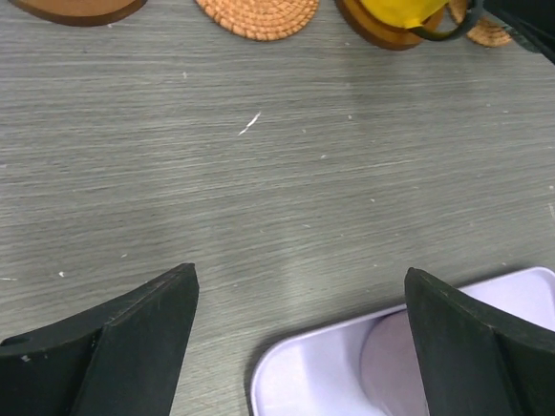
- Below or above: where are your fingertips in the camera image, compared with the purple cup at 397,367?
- Above
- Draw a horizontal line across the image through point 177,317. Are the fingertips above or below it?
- Above
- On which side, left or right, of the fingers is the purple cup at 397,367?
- Right
